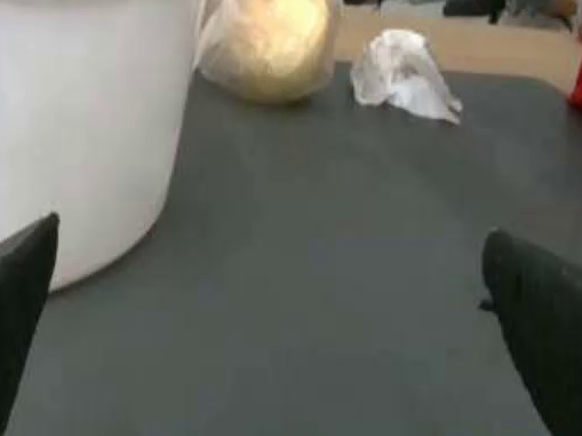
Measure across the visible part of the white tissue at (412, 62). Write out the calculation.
Actual size ≈ 6.2 cm
Edges: (403, 108), (418, 35)
Size in pixels = sqrt((418 - 403)^2 + (108 - 35)^2) = 75 px
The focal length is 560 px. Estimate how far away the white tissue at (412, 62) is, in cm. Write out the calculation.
Depth = focal length * actual size / size in pixels = 560 * 6.2 / 75 = 46.3 cm
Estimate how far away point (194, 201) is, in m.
0.28
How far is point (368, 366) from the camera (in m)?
0.20
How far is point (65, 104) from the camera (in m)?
0.17
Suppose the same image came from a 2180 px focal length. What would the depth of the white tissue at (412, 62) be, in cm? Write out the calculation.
Depth = focal length * actual size / size in pixels = 2180 * 6.2 / 75 = 180.2 cm
